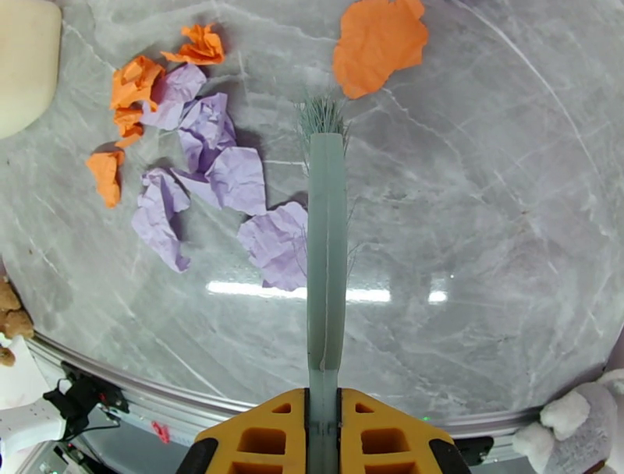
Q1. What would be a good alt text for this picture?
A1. A yellow gripper holds a grey-green brush over a marbled table scattered with crumpled orange and purple paper.

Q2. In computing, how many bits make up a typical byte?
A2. Eight bits

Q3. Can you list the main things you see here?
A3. Brush, yellow gripper, crumpled paper, marbled table, plush toys

Q4. Report the depth value at the point at <501, 270>. (in millimetres) Answer in a sentence.
A4. The photo places the point at <501, 270> at a depth of 264 millimeters.

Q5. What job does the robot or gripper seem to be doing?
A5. Sweeping up paper scraps with a brush

